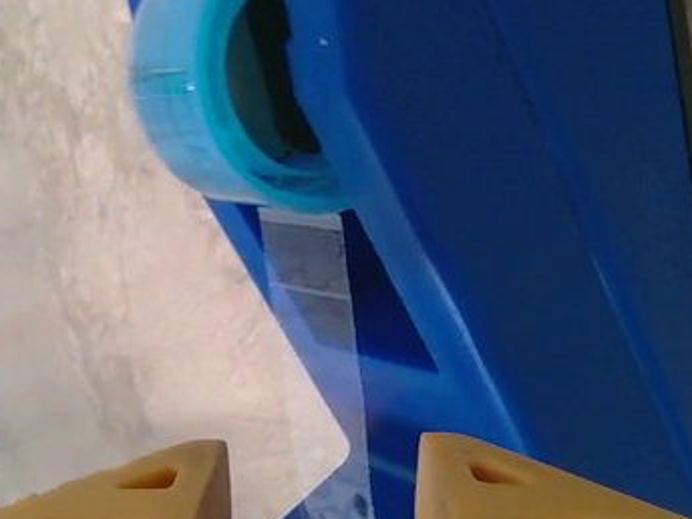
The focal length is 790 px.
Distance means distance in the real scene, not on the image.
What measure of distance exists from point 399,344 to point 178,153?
0.04 meters

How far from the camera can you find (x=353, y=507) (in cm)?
12.1

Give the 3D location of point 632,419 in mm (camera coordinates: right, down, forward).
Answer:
(42, 23, 120)

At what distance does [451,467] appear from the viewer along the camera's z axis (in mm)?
84

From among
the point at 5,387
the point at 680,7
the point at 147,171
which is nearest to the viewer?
the point at 680,7

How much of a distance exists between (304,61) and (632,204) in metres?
0.05

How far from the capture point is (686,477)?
12.9 cm

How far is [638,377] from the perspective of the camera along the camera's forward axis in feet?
0.39

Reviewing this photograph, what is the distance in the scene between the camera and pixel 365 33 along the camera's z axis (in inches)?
3.43

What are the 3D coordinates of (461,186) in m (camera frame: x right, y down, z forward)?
(0.014, -0.009, 0.098)

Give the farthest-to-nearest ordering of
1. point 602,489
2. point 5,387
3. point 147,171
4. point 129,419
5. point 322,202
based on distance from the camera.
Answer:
1. point 5,387
2. point 129,419
3. point 147,171
4. point 322,202
5. point 602,489

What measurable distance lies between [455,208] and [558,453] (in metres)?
0.04

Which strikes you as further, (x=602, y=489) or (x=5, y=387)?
(x=5, y=387)

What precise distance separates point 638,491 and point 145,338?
0.848ft

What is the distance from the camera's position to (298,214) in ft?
0.35

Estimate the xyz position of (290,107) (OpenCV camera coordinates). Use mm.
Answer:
(-7, -19, 99)

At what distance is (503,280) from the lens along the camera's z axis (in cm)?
10.3

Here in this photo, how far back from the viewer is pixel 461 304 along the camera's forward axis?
0.331 ft

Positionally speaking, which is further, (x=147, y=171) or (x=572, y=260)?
(x=147, y=171)

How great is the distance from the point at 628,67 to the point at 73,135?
285 millimetres

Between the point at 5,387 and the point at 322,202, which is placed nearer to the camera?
the point at 322,202

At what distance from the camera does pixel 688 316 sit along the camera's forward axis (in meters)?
0.12
